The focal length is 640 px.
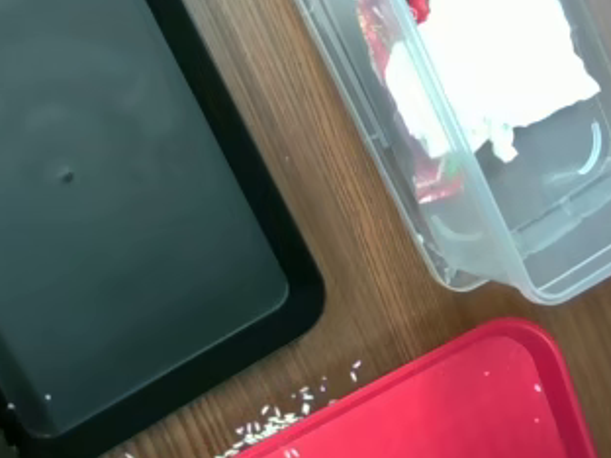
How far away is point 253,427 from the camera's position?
0.381 m

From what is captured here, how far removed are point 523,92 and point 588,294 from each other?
156 millimetres

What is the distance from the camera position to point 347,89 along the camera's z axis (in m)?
0.392

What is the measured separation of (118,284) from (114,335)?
28mm

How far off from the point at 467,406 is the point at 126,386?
8.63 inches

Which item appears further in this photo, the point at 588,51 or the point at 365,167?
the point at 588,51

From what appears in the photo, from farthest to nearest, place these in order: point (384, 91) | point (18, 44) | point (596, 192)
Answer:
point (596, 192) > point (384, 91) > point (18, 44)

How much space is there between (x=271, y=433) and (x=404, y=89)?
0.719 ft

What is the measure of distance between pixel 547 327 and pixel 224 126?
263 mm

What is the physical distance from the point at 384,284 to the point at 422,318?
0.114 ft

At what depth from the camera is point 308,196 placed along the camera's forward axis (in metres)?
0.388

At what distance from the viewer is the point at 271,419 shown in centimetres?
38.4

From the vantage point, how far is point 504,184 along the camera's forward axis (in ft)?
1.385

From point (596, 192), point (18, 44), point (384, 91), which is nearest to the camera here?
point (18, 44)

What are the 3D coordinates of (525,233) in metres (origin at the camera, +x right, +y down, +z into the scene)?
(0.150, 0.003, 0.428)

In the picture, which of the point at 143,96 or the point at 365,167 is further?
the point at 365,167

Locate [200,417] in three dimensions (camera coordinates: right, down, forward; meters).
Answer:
(-0.061, 0.110, 0.371)

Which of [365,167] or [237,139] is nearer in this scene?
[237,139]

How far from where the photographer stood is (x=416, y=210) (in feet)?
1.326

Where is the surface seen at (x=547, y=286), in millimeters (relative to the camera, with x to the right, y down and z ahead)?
(123, 29, 319)

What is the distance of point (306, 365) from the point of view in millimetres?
390

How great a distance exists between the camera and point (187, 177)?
36.4cm

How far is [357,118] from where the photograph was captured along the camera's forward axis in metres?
0.394
